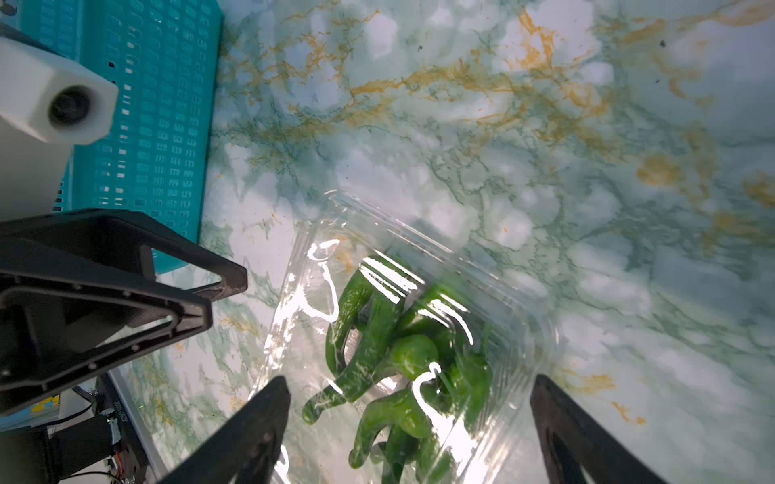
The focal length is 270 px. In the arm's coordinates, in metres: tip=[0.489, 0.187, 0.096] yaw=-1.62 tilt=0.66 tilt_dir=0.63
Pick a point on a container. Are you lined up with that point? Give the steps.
Container: at (491, 316)
Where the gripper would land, going straight down: (454, 335)
Offset right in the image ≈ 0.019 m
Offset up in the image ≈ 0.009 m
Image right, in the arm's axes = (cos(yaw), sin(yaw)) = (cos(-1.62), sin(-1.62)) = (-0.049, -0.999)
Image up, in the arm's axes = (-sin(yaw), cos(yaw)) = (0.999, -0.049)
Move = offset right × image right + offset up × image up = 0.019 × (-0.049, -0.999) + 0.009 × (0.999, -0.049) = (0.008, -0.019) m
New position = tip + move = (0.489, 0.187) + (0.008, -0.019) = (0.497, 0.168) m
Distance to move = √(0.008² + (-0.019)²) = 0.021 m
Lined up (within 0.02 m)? 0.021 ≥ 0.02, so no
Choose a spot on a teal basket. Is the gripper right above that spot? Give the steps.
Teal basket: at (146, 42)
Where the gripper would land, going straight down: (454, 335)
Offset right in the image ≈ -0.264 m
Offset up in the image ≈ 0.214 m
Image right, in the arm's axes = (cos(yaw), sin(yaw)) = (cos(-1.62), sin(-1.62)) = (-0.049, -0.999)
Image up, in the arm's axes = (-sin(yaw), cos(yaw)) = (0.999, -0.049)
Move = offset right × image right + offset up × image up = -0.264 × (-0.049, -0.999) + 0.214 × (0.999, -0.049) = (0.227, 0.253) m
New position = tip + move = (0.489, 0.187) + (0.227, 0.253) = (0.716, 0.440) m
Distance to move = √(0.227² + 0.253²) = 0.340 m
Lined up (within 0.02 m)? 0.340 ≥ 0.02, so no
